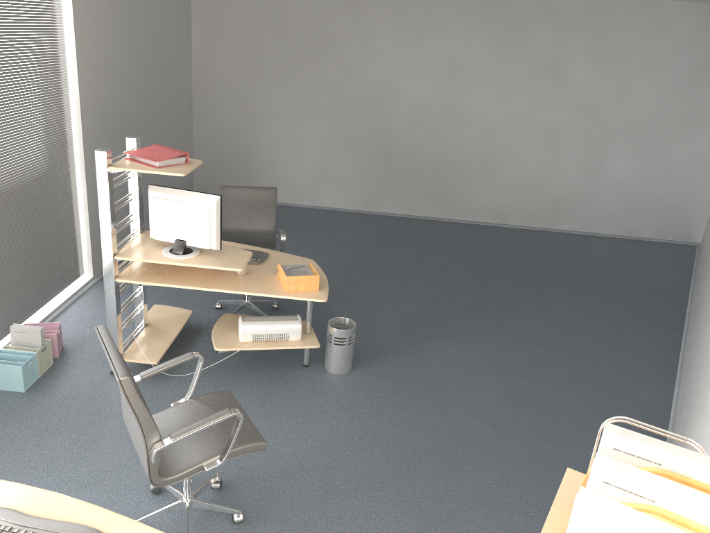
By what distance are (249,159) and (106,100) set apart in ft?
9.43

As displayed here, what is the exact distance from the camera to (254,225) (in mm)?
5243

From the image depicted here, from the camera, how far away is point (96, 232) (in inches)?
221

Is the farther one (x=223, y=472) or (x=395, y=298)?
(x=395, y=298)

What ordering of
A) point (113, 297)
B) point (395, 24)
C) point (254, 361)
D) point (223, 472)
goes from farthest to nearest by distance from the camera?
point (395, 24), point (254, 361), point (113, 297), point (223, 472)

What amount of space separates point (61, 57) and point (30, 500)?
381cm

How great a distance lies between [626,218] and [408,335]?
4670 mm

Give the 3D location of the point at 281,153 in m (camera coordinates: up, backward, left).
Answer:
(1.52, -8.26, 0.98)

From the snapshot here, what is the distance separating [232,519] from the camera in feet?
10.2

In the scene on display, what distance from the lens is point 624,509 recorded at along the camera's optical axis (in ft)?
3.44

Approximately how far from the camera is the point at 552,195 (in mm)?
8279

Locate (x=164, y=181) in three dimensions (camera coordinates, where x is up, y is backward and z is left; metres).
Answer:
(1.01, -7.31, 2.26)

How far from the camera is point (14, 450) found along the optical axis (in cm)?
349

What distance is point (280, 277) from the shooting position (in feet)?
13.7

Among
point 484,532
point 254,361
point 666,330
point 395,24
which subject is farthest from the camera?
point 395,24

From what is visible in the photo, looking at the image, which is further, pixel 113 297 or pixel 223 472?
pixel 113 297

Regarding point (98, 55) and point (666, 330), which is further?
point (666, 330)

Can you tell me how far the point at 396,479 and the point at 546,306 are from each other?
10.2 ft

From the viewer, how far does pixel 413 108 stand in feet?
26.1

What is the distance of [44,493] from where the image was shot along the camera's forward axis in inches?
87.8

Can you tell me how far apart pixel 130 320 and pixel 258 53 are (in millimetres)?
4597

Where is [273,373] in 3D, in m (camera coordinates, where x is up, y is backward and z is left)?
(-0.78, -4.47, 0.59)

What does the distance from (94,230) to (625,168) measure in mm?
6515
